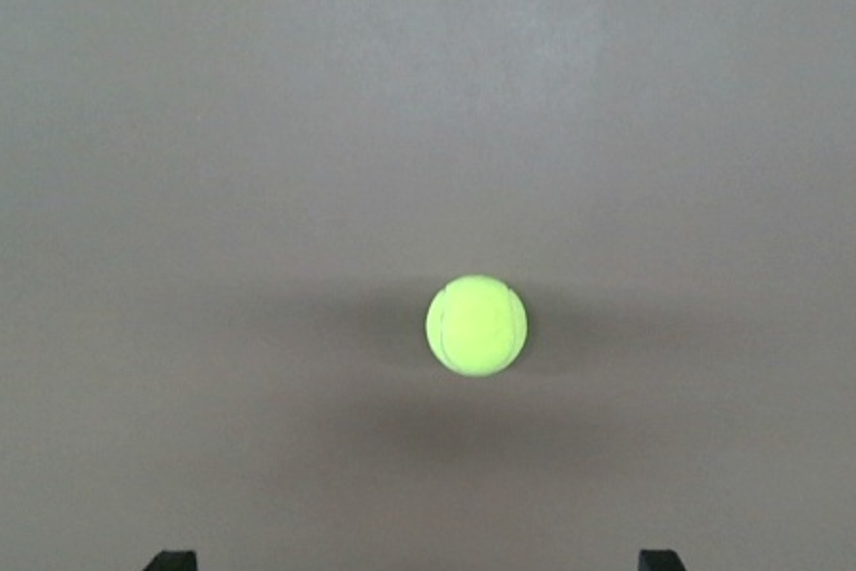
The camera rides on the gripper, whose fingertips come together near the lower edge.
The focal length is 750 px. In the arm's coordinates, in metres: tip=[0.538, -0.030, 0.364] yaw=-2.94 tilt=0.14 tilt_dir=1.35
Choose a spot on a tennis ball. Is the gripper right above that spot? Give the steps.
Tennis ball: pixel (476, 316)
Spot straight below the gripper: (482, 259)
Error right in the picture ≈ -0.002 m
Error up in the picture ≈ -0.027 m
Picture right, in the arm's axes = (cos(yaw), sin(yaw)) = (cos(-2.94), sin(-2.94)) = (-0.980, -0.200)
Picture up, in the arm's axes = (-sin(yaw), cos(yaw)) = (0.200, -0.980)
Move = error right × picture right + error up × picture up = -0.002 × (-0.980, -0.200) + (-0.027) × (0.200, -0.980) = (-0.003, 0.027) m
New position = tip + move = (0.538, -0.030) + (-0.003, 0.027) = (0.535, -0.003) m
Distance to move = √((-0.003)² + 0.027²) = 0.027 m
Lined up (within 0.02 m)? 0.027 ≥ 0.02, so no
